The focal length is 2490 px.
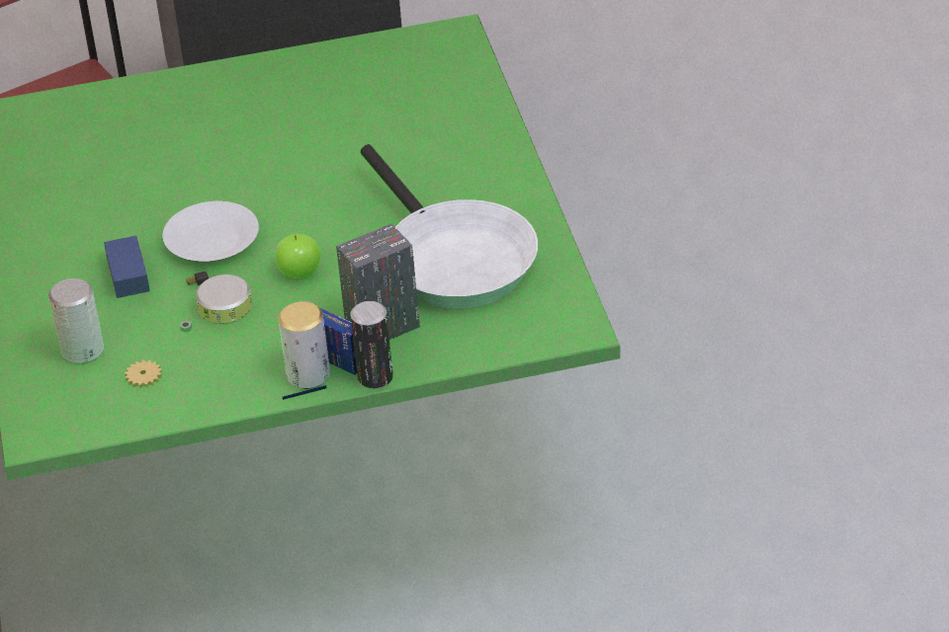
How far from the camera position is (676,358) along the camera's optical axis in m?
4.652

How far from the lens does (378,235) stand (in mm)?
3738

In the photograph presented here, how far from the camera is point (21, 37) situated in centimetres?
559.6

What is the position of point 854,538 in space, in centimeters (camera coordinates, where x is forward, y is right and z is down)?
(427.6, 65.2, 38.2)

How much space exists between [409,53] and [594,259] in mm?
706

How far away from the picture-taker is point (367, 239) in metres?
3.732

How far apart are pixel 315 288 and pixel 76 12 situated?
6.499 feet

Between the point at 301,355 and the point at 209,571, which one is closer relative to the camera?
the point at 301,355

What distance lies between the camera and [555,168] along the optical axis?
511.8cm

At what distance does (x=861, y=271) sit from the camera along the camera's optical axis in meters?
4.815

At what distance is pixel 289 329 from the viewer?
3653 mm

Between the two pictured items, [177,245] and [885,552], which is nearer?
[177,245]

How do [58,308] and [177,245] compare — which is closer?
[58,308]

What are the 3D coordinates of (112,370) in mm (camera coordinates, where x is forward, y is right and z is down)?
(3785, -550, 83)

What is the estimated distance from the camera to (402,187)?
13.132 ft

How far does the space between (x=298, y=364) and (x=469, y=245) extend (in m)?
0.412

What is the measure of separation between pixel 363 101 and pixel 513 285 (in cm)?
59.3
